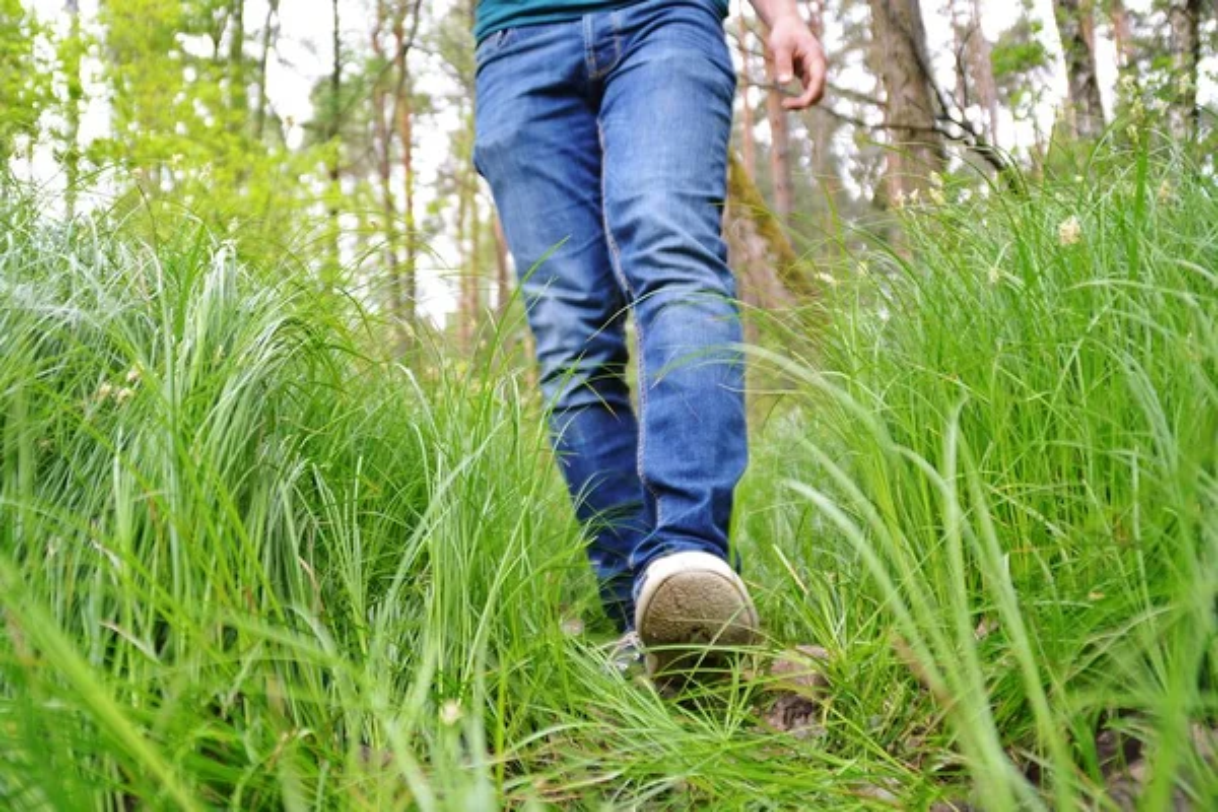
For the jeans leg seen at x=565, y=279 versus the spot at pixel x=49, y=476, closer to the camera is the spot at pixel x=49, y=476.
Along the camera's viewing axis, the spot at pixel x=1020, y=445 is 1.86 m out.
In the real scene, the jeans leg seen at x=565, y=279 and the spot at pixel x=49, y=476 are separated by 0.85 m, point to point.
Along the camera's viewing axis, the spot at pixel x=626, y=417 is 2.37 m out.
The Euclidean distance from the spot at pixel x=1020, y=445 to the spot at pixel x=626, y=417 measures 0.71 m.
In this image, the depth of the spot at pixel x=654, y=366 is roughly 2.14 m.
